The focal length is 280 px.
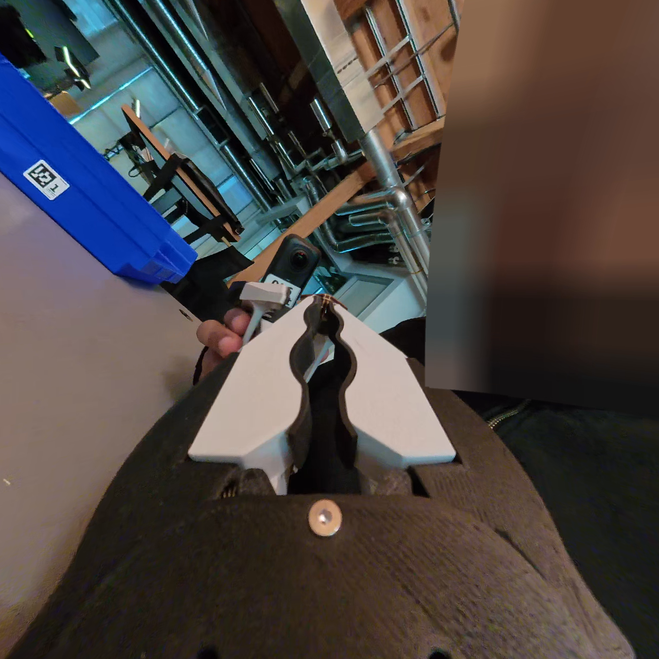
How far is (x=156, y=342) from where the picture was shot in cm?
31.1

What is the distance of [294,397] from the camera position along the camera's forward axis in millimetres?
79

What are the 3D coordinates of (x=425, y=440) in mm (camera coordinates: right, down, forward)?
(23, 27, 68)

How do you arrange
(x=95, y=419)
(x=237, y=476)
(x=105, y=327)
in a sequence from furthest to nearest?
(x=105, y=327), (x=95, y=419), (x=237, y=476)

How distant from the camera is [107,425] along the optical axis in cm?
15.3

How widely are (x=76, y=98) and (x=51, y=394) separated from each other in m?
7.585

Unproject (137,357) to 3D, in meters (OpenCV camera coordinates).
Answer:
(-0.171, 0.025, 0.247)

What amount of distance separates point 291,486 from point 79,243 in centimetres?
41.5

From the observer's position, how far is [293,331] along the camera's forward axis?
4.21 inches

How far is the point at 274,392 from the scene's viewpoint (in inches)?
3.18

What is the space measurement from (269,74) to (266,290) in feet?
16.322

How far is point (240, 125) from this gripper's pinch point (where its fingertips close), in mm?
5857

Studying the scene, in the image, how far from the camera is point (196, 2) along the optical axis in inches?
136.17

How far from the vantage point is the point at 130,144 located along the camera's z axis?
1500 mm

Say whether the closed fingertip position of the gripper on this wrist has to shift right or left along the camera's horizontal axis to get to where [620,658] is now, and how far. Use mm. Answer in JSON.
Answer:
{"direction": "right", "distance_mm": 41}

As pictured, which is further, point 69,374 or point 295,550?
point 69,374

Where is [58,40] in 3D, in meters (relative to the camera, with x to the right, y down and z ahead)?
(-3.813, -4.064, 3.885)

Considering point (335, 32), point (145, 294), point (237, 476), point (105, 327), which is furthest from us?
point (335, 32)

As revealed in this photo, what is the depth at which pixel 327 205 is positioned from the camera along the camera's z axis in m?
3.063

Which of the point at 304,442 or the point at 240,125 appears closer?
the point at 304,442

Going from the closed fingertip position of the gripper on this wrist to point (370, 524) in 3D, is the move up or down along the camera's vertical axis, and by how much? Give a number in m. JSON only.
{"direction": "down", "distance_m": 0.049}

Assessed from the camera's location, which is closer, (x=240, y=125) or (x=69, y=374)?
(x=69, y=374)

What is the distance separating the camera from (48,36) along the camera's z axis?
3.831 meters

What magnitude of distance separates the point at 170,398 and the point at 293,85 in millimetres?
4462

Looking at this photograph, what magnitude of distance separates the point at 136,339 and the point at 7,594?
0.761ft

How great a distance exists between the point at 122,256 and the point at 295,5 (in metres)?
2.847

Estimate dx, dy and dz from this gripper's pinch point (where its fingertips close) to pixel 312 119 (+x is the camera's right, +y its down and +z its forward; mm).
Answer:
(-230, -2773, 3514)
